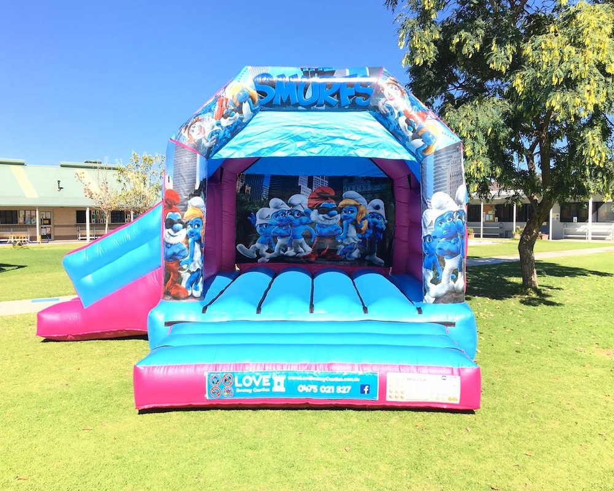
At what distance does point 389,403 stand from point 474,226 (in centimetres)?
2873

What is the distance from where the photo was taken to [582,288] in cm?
924

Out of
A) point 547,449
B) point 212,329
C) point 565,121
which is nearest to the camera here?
point 547,449

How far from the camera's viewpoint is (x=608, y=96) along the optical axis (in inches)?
234

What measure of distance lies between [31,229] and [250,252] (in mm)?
23267

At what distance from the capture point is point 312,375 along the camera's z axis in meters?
3.52

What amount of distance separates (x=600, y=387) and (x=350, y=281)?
9.74ft

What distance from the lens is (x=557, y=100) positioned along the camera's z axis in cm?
557

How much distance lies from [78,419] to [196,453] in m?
1.18

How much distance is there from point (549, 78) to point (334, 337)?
4.59 metres

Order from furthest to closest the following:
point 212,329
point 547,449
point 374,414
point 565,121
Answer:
1. point 565,121
2. point 212,329
3. point 374,414
4. point 547,449

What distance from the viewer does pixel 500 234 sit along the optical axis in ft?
91.0

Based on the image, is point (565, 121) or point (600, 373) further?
point (565, 121)

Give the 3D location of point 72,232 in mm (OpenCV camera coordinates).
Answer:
(-14388, -771, 26266)

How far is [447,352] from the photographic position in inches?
144

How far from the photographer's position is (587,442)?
3.10 meters

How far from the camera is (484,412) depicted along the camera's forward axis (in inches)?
141

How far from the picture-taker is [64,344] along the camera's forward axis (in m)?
5.45

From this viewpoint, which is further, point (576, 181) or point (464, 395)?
point (576, 181)

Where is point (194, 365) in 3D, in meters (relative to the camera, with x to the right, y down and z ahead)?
(-0.92, 0.98, 3.51)

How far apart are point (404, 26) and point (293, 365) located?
19.8ft

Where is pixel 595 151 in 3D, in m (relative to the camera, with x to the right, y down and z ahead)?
(4.00, -1.30, 5.94)

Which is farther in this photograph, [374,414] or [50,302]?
[50,302]
